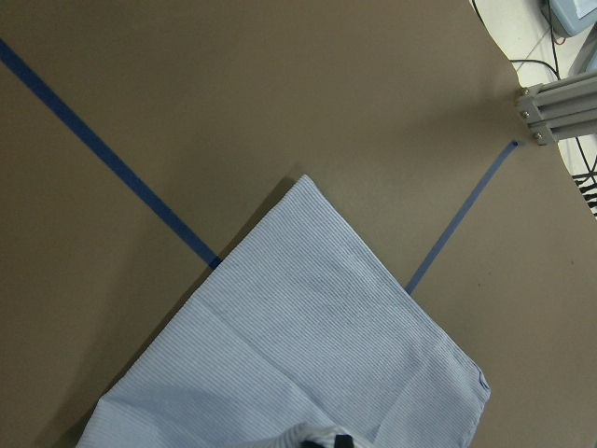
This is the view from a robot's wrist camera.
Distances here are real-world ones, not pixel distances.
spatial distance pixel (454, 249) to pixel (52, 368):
38.1 centimetres
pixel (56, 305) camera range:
29.1 centimetres
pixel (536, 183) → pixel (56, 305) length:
52.3 centimetres
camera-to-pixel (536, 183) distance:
52.9 centimetres
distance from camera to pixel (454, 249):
46.4 centimetres
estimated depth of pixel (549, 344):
53.9 centimetres
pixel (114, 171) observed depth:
31.1 centimetres
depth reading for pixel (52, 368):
29.0 centimetres
